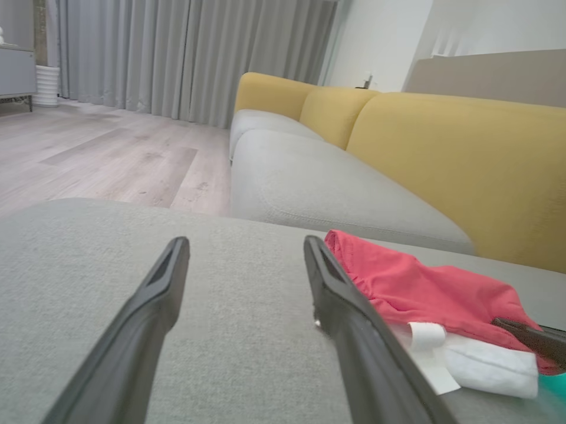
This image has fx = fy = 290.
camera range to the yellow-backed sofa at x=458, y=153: 913 mm
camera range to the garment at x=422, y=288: 302 mm
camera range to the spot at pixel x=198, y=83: 3295 mm
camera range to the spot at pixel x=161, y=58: 3114 mm
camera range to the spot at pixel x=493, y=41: 1598 mm
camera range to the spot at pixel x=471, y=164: 862 mm
